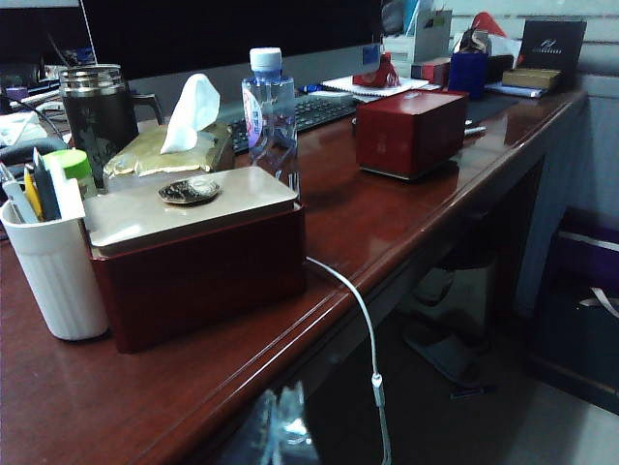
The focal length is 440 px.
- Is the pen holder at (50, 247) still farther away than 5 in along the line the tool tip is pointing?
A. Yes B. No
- A
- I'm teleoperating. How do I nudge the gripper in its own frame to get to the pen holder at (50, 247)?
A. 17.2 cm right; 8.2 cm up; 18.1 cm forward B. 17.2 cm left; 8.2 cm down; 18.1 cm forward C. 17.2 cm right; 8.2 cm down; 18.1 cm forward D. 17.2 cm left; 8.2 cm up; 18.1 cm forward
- B
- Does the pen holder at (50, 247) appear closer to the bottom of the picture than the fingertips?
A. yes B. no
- B
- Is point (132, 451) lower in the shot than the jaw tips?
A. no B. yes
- B
